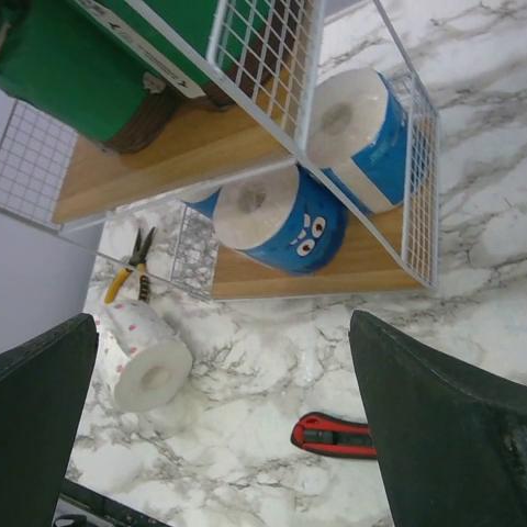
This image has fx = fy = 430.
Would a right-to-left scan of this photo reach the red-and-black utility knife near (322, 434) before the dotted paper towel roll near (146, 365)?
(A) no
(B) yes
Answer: (B) yes
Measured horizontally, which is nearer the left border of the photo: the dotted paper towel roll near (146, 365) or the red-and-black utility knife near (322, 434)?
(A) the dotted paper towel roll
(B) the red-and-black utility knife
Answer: (A) the dotted paper towel roll
